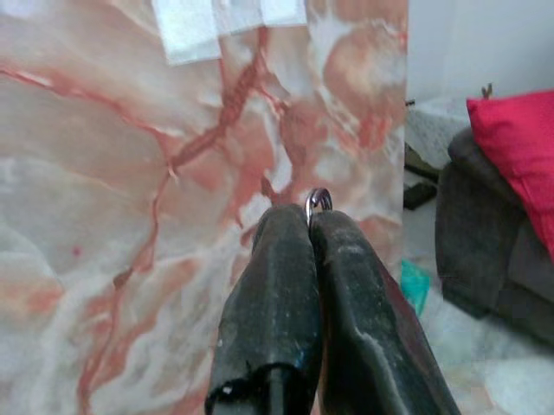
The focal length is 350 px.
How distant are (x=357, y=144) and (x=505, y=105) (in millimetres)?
657

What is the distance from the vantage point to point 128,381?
0.824 feet

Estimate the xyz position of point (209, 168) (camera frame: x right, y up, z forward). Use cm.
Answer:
(-4.5, 2.2, 23.4)

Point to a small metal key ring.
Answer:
[319, 201]

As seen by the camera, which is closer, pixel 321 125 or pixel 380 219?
pixel 321 125

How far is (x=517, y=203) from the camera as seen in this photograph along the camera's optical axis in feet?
2.534

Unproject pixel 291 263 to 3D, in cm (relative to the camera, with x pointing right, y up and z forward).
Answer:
(0.3, -1.2, 6.5)

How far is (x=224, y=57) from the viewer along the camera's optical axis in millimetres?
218

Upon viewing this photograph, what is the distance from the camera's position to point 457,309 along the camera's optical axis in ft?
3.457

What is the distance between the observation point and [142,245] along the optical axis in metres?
0.225

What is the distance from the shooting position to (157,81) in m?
0.201

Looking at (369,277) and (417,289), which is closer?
(369,277)

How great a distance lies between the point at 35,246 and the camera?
7.56 inches

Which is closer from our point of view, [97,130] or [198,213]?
[97,130]

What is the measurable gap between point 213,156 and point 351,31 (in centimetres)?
14.4

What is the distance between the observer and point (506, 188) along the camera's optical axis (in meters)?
0.777

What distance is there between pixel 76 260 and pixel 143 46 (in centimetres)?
12.9

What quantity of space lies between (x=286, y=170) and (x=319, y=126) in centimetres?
4.5
